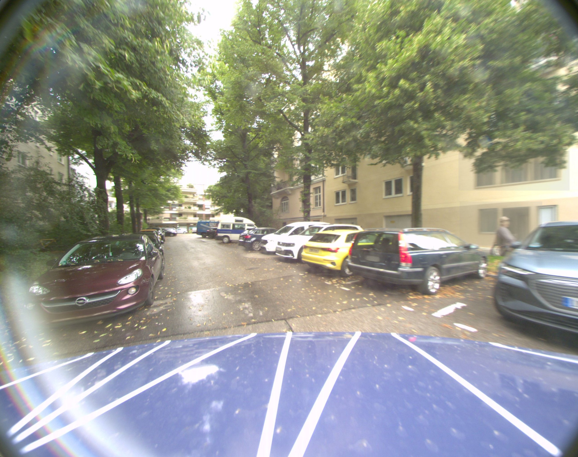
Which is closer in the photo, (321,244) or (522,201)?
(321,244)

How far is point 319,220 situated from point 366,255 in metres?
18.8

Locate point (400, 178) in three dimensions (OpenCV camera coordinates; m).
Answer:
(8.10, -3.82, 14.91)

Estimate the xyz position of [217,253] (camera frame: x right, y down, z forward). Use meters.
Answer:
(-4.44, 1.38, 12.38)

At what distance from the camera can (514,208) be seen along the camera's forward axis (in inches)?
396

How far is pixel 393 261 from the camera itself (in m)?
4.23

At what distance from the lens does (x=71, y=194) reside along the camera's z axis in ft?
29.6

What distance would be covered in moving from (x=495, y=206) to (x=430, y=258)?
1026 centimetres

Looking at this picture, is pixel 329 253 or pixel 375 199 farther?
pixel 375 199

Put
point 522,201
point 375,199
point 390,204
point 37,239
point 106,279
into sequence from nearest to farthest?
point 106,279 < point 37,239 < point 522,201 < point 390,204 < point 375,199

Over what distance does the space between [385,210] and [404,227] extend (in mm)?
1941

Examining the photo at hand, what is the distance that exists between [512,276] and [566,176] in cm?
1097

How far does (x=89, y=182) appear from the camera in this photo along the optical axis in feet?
123

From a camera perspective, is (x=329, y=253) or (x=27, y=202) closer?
(x=329, y=253)

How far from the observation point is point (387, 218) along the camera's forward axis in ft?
52.6

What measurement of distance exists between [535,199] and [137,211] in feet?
139

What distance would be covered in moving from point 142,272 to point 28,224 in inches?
278

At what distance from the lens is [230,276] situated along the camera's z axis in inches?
278

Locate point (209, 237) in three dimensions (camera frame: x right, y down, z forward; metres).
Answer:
(-10.15, 0.86, 25.67)

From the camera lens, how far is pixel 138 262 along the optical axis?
4.43m

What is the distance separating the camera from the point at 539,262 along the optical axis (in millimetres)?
3031

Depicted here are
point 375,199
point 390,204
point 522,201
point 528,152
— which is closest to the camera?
point 528,152

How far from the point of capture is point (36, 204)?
7.95 metres
